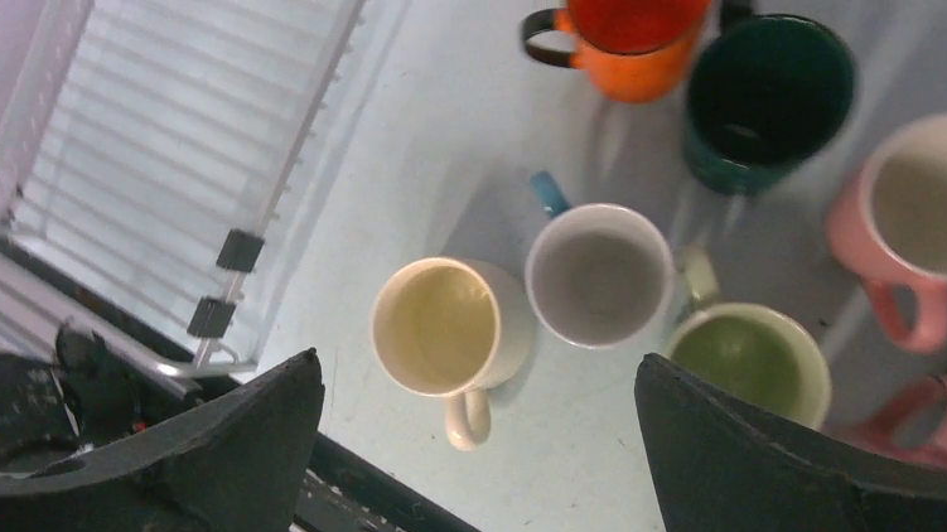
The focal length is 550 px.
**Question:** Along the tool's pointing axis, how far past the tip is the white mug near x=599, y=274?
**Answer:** I'd say 0.185m.

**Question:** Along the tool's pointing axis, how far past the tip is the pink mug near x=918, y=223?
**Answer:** I'd say 0.161m.

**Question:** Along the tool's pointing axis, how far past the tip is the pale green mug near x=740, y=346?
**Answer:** I'd say 0.131m.

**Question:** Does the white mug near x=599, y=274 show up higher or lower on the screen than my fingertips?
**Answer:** The white mug near x=599, y=274 is higher in the shot.

